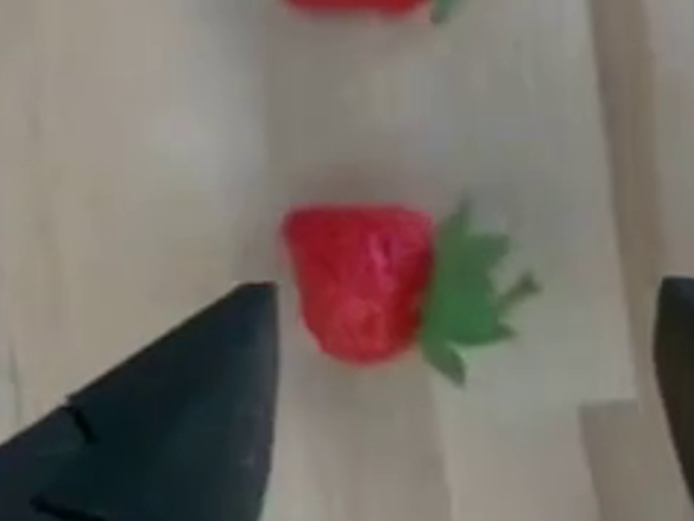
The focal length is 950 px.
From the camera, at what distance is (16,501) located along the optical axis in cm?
6.3

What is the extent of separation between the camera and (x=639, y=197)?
200 millimetres

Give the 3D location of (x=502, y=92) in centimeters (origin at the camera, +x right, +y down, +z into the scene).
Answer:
(3.3, -3.6, 19.8)

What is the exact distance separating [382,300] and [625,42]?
0.076 m

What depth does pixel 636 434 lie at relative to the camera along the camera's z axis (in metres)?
0.206

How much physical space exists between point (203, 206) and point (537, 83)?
2.94 inches

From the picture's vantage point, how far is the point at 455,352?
0.190m

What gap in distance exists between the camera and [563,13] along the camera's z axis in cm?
19.5

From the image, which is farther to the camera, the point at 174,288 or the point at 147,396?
the point at 174,288

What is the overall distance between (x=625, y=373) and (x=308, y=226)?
0.075 meters

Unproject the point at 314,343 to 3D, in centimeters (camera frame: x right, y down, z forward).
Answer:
(-0.6, 1.7, 20.5)

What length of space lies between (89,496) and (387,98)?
0.145 meters

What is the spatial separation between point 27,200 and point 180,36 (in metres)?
0.047

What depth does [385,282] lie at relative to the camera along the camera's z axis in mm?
182

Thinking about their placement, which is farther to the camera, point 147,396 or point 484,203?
point 484,203

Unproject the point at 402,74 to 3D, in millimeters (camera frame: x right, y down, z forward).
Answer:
(12, -39, 197)

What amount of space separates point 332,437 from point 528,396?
4.3 centimetres

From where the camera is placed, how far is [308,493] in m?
0.209

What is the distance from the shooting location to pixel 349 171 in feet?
0.656

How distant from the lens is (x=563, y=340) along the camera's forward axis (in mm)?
204
